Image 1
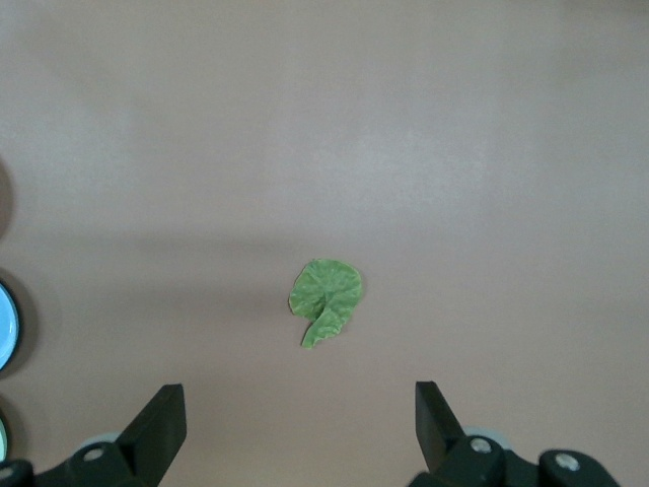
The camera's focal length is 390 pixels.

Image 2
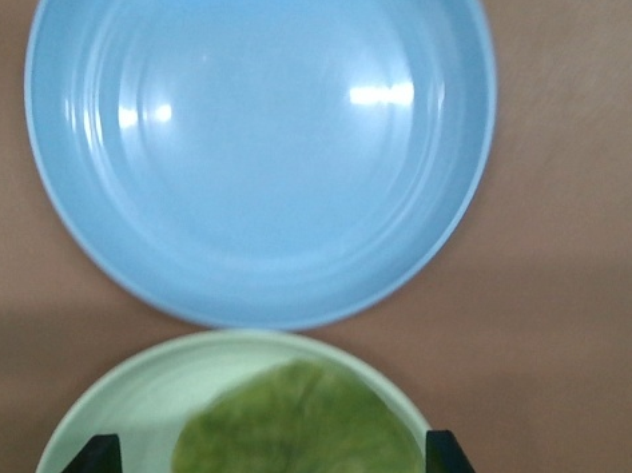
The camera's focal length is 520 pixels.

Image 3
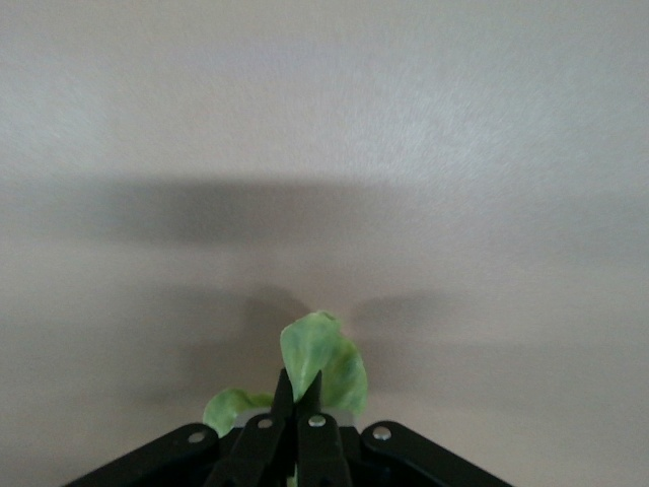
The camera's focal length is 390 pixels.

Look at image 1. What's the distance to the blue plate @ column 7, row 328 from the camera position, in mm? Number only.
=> 607
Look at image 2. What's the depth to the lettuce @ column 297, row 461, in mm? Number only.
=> 238
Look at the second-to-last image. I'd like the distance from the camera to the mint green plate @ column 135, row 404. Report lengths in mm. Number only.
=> 236
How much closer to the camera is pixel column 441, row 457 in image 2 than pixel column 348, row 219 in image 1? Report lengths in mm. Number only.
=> 473
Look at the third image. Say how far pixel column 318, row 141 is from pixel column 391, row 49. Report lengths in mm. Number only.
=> 50
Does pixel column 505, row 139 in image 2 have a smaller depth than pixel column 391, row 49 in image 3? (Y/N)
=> N.
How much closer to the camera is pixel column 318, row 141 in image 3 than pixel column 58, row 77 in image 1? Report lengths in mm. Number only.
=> 397
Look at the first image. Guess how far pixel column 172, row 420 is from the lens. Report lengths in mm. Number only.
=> 138
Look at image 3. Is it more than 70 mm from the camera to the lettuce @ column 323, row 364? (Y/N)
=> Y.
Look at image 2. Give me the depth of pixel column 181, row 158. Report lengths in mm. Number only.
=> 239
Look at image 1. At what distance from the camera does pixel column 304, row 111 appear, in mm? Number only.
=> 582
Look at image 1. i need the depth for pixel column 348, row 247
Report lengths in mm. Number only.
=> 607
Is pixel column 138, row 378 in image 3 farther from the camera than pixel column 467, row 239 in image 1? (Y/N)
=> N.
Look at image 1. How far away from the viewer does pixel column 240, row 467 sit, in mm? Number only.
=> 653
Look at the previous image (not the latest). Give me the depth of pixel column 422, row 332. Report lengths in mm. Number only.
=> 255
